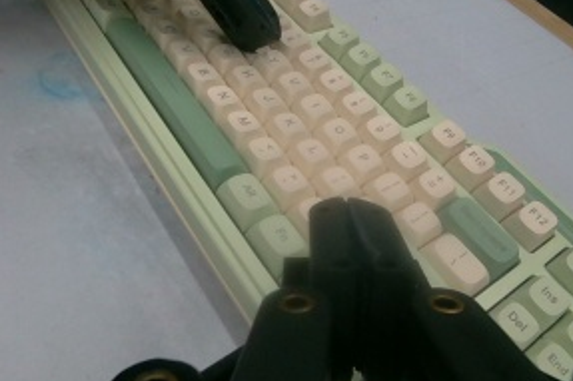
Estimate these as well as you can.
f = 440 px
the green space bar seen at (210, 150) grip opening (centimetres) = 1.6
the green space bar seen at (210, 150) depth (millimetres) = 183
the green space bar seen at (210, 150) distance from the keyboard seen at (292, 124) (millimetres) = 41
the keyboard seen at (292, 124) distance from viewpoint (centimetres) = 20.1
